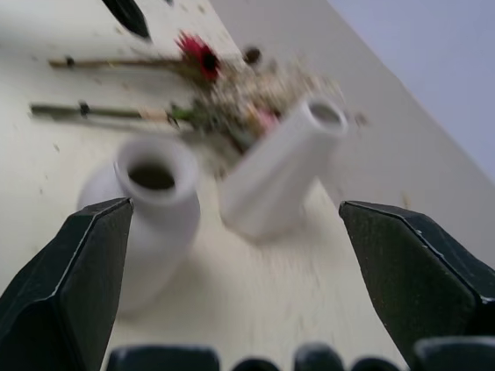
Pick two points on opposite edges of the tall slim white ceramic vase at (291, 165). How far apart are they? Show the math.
Real size ≈ 14.4 cm
Edges: (237, 231), (339, 108)
Size in pixels = sqrt((339 - 237)^2 + (231 - 108)^2) = 160 px
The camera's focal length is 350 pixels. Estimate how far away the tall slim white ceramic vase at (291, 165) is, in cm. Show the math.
Depth = focal length * real size / size in pixels = 350 * 14.4 / 160 = 31.5 cm
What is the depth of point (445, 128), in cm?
65.9
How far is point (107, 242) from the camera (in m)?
0.080
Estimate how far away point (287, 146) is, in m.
0.275
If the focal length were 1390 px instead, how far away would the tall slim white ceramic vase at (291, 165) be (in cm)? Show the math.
Depth = focal length * real size / size in pixels = 1390 * 14.4 / 160 = 125.1 cm
